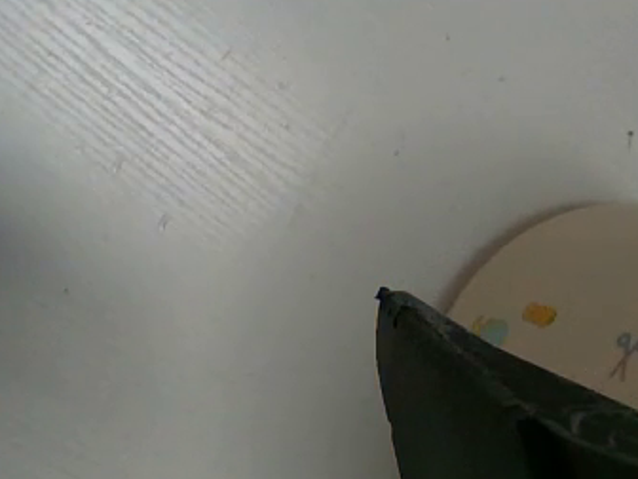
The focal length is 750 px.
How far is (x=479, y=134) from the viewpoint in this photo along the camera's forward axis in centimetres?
39.0

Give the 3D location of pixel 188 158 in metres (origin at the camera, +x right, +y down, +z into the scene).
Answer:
(-0.058, -0.036, 0.328)

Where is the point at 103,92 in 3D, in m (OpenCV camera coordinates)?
(-0.092, -0.063, 0.307)

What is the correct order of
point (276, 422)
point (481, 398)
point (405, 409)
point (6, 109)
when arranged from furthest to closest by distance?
point (276, 422) > point (6, 109) > point (405, 409) > point (481, 398)

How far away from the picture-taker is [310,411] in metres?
0.377

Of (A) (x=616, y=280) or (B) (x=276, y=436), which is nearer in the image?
(A) (x=616, y=280)

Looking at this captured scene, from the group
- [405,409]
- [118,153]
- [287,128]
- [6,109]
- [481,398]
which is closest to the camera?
[481,398]

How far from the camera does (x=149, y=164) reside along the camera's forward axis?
0.321m

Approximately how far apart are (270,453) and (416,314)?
0.262 metres

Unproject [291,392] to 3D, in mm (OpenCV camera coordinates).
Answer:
(-14, 75, 371)

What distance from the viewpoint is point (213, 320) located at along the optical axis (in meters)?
0.347

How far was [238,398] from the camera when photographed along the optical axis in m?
0.359

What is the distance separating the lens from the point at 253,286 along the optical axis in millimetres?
353

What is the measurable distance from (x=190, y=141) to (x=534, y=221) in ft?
0.629

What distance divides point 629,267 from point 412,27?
0.143 m

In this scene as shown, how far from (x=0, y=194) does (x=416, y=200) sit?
0.652 feet

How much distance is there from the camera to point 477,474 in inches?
4.01

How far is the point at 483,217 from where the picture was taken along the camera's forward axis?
1.311 feet

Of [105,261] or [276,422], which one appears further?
[276,422]

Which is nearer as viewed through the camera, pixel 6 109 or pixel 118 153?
pixel 6 109

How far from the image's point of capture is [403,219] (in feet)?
1.246

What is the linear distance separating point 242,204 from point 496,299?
126 millimetres

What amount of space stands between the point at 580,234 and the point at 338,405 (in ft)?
0.459
